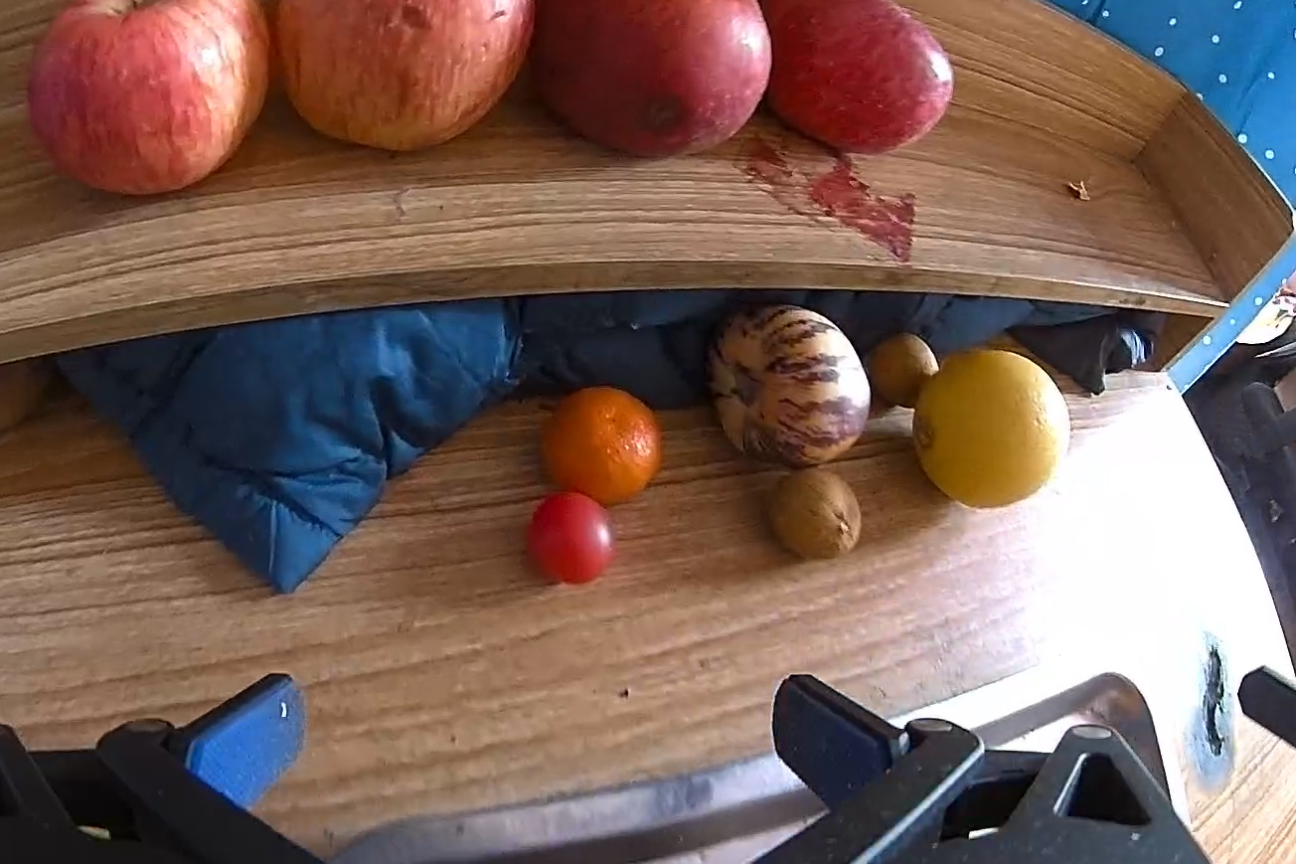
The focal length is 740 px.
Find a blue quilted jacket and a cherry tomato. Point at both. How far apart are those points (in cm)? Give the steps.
Blue quilted jacket: at (314, 431), depth: about 18.1 cm
Cherry tomato: at (570, 538), depth: about 19.1 cm
Gap in the image plane: about 7.1 cm
Depth gap = 19.1 - 18.1 = 1.0 cm
Total distance = sqrt(gap in the image plane^2 + depth gap^2) = sqrt(7.1^2 + 1.0^2) = 7.2 cm
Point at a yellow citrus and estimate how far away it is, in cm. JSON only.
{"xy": [990, 426], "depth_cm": 20.5}
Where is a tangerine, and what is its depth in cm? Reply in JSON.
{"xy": [598, 443], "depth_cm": 19.7}
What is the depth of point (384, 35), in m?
0.138
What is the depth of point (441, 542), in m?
0.203
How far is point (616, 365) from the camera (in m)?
0.219
